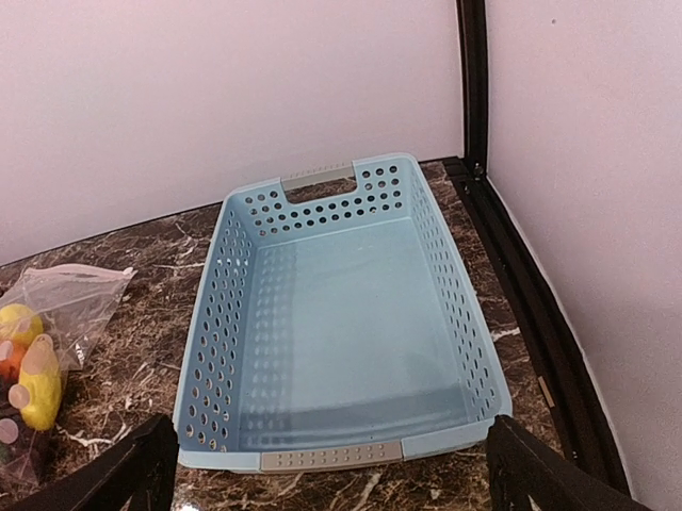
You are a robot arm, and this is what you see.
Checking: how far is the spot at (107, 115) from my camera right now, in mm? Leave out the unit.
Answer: 460
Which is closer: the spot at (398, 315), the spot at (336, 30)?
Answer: spot at (398, 315)
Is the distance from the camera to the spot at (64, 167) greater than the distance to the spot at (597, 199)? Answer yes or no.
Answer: yes
